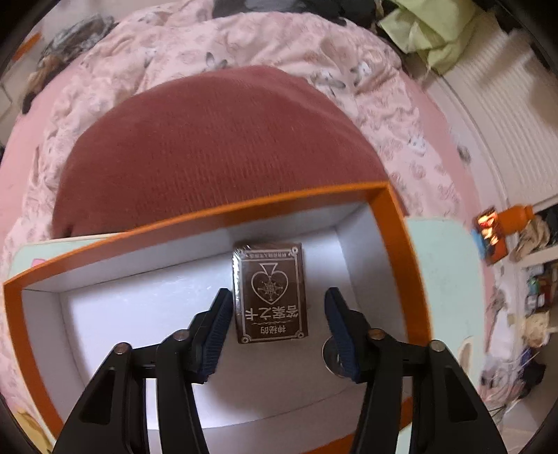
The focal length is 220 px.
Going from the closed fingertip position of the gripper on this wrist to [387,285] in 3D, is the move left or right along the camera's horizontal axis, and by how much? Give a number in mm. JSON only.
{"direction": "right", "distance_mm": 60}

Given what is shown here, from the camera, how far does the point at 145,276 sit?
0.401 feet

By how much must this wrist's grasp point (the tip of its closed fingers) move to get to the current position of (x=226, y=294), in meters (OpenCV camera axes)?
(-0.027, -0.005, -0.022)

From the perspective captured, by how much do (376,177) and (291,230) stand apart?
0.105m

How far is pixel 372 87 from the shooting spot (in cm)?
37.2

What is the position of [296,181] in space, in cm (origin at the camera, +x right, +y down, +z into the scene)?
(1.1, -3.8, 13.8)

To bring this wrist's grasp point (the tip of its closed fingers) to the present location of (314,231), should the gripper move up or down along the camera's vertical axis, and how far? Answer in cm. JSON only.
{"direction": "up", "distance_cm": 3.9}

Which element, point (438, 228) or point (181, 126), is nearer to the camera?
point (181, 126)

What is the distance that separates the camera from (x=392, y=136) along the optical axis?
1.202ft

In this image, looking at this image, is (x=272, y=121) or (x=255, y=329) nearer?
(x=255, y=329)

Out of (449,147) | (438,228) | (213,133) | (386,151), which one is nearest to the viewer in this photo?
(213,133)

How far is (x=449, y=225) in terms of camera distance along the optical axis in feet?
0.584

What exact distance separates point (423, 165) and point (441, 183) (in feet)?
0.167

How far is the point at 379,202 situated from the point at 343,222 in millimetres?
39

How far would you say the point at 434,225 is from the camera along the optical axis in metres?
0.173

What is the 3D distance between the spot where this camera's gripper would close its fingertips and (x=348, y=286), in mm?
50

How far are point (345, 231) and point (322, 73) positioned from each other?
34.1cm

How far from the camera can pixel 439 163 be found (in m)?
0.324

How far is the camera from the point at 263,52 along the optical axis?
294 mm

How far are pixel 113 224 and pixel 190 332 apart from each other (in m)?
0.093

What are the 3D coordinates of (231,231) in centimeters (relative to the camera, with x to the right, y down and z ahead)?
(-2.2, -0.3, 9.7)

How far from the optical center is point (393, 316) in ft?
0.336

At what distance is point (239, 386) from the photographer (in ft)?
0.378

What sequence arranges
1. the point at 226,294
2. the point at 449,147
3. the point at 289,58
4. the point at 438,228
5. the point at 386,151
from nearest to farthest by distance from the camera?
the point at 226,294
the point at 438,228
the point at 289,58
the point at 386,151
the point at 449,147

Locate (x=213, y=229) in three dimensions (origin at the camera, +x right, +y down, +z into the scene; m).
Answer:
(-0.028, -0.004, 0.088)

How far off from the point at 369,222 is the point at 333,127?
0.110m

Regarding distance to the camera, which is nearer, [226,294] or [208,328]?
[208,328]
